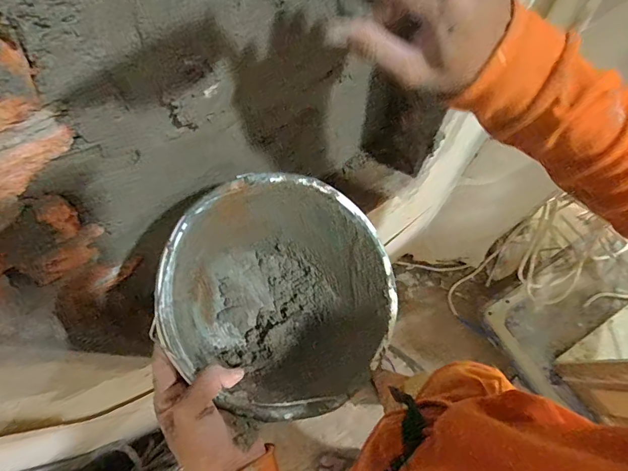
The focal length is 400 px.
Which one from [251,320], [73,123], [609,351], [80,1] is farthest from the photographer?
[609,351]

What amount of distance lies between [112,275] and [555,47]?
1.734 feet

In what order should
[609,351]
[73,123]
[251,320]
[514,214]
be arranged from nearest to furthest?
[73,123] → [251,320] → [609,351] → [514,214]

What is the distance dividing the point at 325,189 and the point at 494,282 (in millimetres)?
1259

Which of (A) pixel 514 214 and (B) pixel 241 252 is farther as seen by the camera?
(A) pixel 514 214

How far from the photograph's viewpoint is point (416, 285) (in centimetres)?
154.2

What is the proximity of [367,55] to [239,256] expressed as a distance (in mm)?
361

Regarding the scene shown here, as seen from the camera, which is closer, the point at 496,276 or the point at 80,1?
the point at 80,1

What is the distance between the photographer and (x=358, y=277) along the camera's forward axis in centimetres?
49.6

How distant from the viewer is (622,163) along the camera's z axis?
28.6 cm

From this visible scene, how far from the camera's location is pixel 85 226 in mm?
407

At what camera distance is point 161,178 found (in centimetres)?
46.6

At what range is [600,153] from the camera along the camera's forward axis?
11.30 inches

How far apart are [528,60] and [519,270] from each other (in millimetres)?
1104

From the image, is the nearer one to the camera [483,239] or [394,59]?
[394,59]

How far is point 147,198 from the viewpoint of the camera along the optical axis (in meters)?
0.46

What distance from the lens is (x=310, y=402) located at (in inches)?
14.86

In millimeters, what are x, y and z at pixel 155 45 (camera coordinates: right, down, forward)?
(-120, -143, 303)

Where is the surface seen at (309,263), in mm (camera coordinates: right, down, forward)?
(-6, 39, 553)

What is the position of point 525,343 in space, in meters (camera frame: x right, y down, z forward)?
(0.657, 0.334, 1.247)

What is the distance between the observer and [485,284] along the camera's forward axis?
4.963 feet

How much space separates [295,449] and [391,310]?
46.34 inches

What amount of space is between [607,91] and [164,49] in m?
0.32
